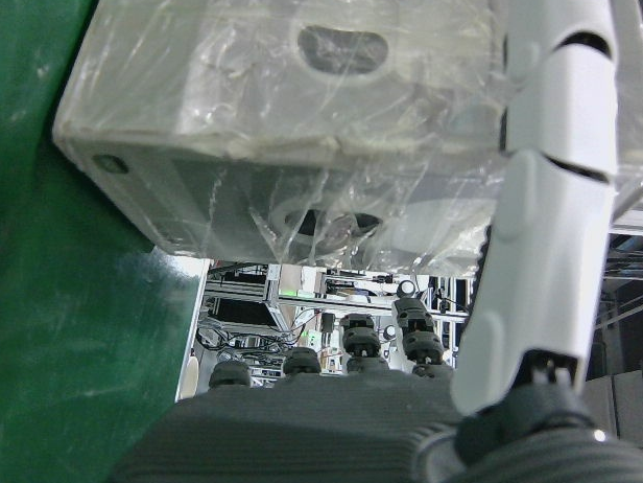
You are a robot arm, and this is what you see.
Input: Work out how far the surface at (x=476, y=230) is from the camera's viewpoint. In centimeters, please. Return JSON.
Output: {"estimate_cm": 14.4}
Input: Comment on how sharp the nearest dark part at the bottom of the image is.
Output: Blurry and out of focus
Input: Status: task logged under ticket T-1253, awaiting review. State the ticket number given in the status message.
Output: The ticket number is T-1253.
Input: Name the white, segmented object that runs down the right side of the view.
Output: A robotic finger or thumb
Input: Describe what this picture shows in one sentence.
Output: A dark robotic hand with a white segmented finger or thumb is close to pale containers wrapped in clear plastic on a green surface, with metal frames and cables in the background.
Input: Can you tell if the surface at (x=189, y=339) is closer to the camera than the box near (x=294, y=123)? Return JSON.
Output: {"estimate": false}
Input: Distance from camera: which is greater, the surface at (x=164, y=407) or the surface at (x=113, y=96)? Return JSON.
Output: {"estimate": "surface at (x=164, y=407)"}
